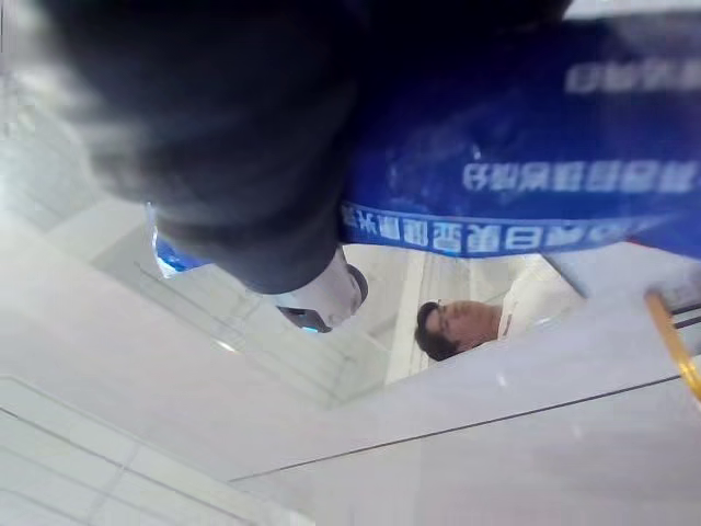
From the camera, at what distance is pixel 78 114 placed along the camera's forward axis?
0.058 m

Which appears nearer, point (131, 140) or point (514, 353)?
point (131, 140)

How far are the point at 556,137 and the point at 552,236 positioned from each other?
1.26 inches

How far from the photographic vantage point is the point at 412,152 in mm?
101

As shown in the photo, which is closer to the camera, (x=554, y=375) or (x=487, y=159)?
(x=487, y=159)

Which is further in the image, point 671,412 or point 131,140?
point 671,412

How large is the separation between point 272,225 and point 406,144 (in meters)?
0.049

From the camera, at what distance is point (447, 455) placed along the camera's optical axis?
77.3cm

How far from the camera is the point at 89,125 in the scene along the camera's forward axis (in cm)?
6.0

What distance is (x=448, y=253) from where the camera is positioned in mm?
97

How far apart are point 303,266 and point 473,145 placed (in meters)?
0.061

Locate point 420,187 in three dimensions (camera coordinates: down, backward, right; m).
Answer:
(-0.026, -0.101, 0.024)

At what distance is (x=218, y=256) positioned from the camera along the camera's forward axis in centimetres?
9.5

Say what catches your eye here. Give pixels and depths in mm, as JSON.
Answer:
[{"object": "blue tube", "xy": [525, 164], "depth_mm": 89}]

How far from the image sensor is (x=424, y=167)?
10.0cm

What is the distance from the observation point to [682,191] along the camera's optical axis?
80 millimetres

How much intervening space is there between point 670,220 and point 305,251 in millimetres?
99

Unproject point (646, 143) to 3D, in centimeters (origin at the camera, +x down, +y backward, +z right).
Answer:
(-3.0, -7.5, 7.0)
